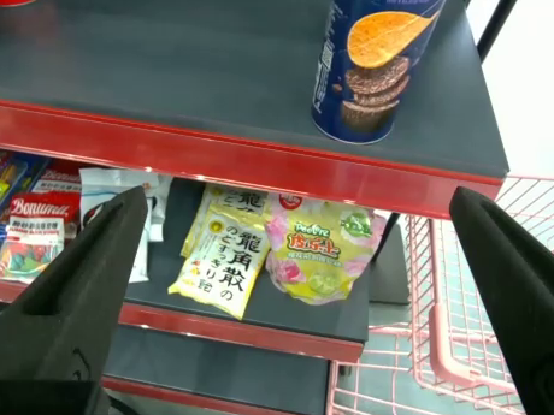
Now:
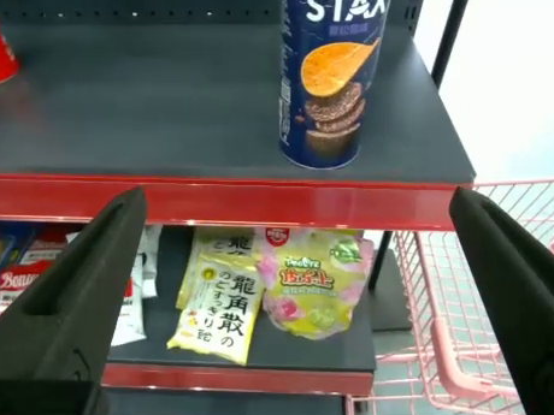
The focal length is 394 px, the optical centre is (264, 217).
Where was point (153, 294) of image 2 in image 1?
[159, 239]
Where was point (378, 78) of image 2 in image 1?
[427, 53]
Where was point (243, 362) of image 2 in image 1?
[240, 316]
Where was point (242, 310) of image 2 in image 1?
[245, 267]
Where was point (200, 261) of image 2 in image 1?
[209, 213]
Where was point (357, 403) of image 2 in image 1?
[341, 367]
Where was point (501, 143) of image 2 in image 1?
[530, 131]
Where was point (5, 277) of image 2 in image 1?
[16, 203]
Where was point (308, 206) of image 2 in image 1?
[327, 178]
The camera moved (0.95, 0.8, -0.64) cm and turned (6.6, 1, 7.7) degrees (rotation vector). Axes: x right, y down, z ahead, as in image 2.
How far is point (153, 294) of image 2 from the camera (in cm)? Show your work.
In image 1: (159, 239)
Lens distortion: small
With the camera's turn undone = (159, 239) rotated by (-6.6, -1, -7.7) degrees = (157, 300)
Shift in y = 300 − 294 = 6 px, too small to triangulate
Depth by eye ≈ 69.7 cm
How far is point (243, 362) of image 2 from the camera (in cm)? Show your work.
In image 1: (240, 316)
Lens distortion: small
With the camera's turn undone = (240, 316) rotated by (-6.6, -1, -7.7) degrees = (249, 369)
Shift in y = 369 − 362 = 7 px, too small to triangulate
Depth by eye ≈ 63.0 cm
